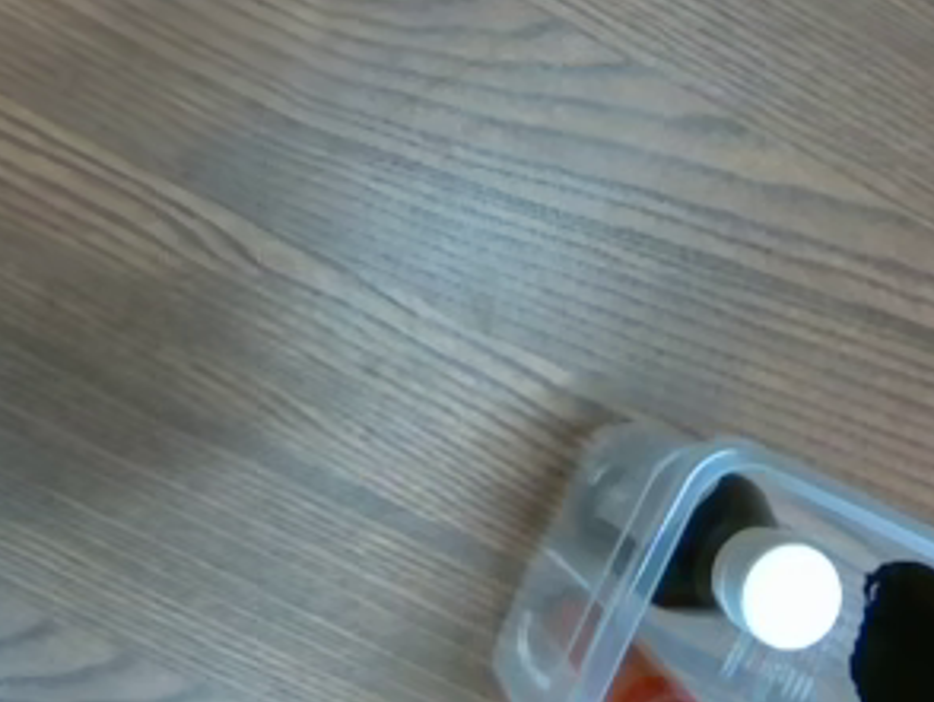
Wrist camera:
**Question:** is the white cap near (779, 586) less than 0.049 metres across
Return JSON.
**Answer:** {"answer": true}

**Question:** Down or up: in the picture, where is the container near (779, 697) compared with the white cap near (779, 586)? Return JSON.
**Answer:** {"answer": "down"}

